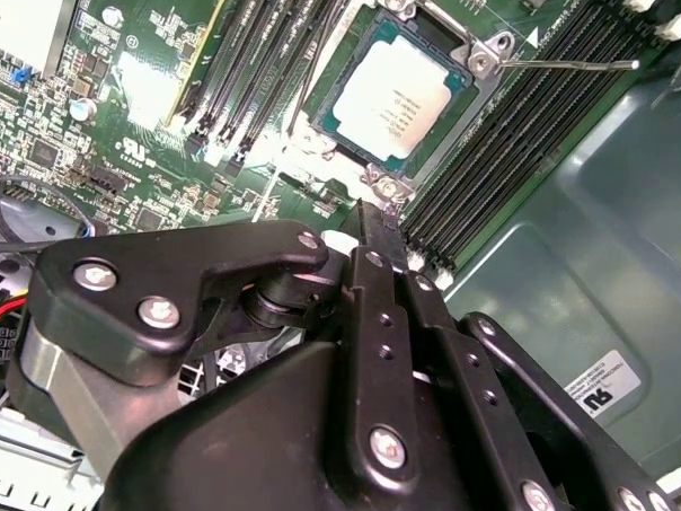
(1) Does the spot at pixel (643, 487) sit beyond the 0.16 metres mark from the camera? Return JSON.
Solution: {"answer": false}
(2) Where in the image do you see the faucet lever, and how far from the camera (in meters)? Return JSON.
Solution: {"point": null, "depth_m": null}
